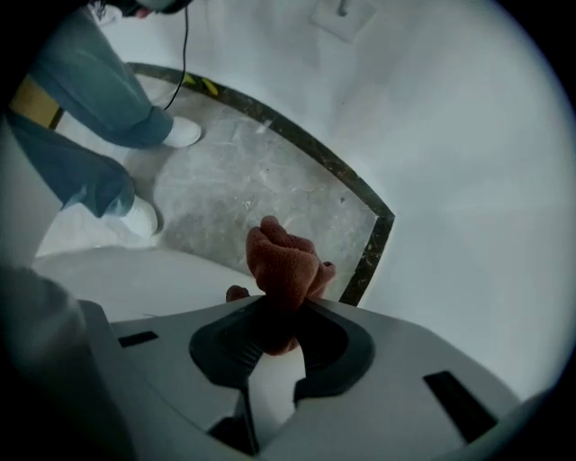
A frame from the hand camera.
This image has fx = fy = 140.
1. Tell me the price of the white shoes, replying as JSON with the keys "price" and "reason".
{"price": null, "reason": "The price of the shoes can't be told from the photo."}
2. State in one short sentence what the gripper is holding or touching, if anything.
The gripper is holding a bunched-up reddish-brown cloth.
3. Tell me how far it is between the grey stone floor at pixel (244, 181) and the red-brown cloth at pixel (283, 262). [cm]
About 38.6 centimeters, straight-line.
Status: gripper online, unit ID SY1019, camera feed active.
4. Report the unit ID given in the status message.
The unit ID is SY1019.
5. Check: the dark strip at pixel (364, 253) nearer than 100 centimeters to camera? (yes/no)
Yes.
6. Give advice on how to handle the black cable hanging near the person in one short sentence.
Move it gently and avoid tugging on it, since it may be attached to something.
